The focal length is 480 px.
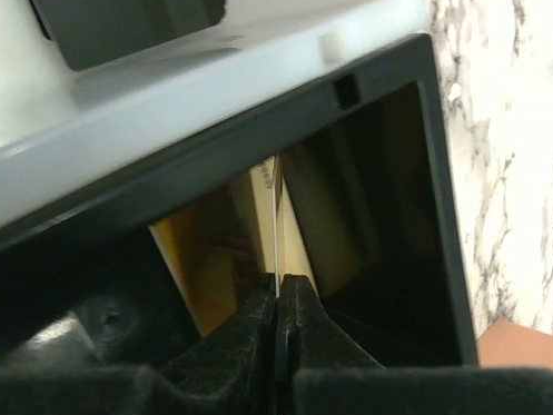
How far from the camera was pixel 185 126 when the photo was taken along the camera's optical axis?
87 mm

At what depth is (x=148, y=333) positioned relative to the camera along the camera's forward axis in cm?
16.9

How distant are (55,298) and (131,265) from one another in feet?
0.081

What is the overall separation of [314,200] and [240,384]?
0.382ft

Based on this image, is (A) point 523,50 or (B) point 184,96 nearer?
(B) point 184,96

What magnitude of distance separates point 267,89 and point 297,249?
0.358 ft

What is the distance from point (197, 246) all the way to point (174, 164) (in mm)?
92

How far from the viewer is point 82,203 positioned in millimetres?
76

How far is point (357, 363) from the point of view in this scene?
0.079m

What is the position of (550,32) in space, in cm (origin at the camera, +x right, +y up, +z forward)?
(18.8, 12.0, 32.1)

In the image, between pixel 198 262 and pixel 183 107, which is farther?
pixel 198 262

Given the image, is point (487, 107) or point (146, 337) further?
point (487, 107)

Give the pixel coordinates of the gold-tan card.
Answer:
(244, 236)

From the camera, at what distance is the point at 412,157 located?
134 mm

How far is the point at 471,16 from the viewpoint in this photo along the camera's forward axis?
0.863ft

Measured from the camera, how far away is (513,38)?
29.3 cm

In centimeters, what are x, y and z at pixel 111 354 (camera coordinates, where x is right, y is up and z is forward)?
(-5.5, -4.9, 16.2)

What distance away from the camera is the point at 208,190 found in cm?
9.0
